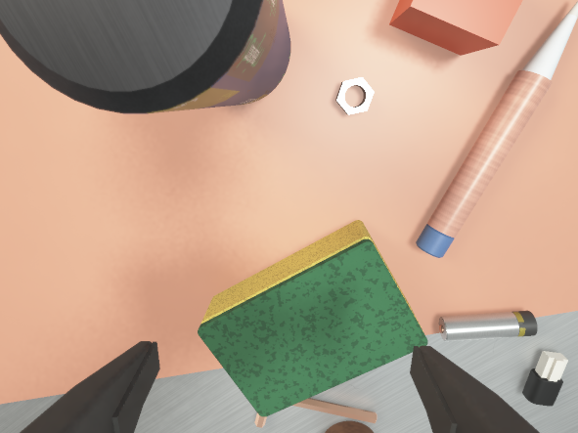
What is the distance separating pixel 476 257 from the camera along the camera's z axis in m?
0.218

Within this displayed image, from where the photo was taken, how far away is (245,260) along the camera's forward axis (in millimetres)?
224

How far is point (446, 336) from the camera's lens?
218mm

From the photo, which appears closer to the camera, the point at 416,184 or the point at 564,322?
the point at 416,184

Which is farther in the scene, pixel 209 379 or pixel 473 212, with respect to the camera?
pixel 209 379

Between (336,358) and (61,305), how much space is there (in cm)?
17.6

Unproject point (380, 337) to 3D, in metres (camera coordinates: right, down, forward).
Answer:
(0.047, 0.062, 0.193)

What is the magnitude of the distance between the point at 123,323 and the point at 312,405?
0.441 ft

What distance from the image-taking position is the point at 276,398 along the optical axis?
0.679 feet

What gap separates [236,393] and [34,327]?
0.457 ft

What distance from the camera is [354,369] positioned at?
19.9 centimetres

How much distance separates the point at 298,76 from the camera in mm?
192

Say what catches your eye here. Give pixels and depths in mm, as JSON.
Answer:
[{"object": "marker", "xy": [496, 139], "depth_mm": 183}, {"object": "plug", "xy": [546, 379], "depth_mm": 231}, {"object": "battery", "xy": [488, 325], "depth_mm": 216}, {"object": "hex key", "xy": [329, 410], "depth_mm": 250}, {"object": "nut", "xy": [366, 99], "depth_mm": 186}, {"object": "can", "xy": [147, 43], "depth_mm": 66}]

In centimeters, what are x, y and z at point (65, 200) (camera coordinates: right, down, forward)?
(-12.9, -0.9, 21.7)

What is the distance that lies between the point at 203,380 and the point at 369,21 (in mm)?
238

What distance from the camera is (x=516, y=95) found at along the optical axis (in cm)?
17.9

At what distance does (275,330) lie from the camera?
19.4 cm

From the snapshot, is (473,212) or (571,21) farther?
(473,212)
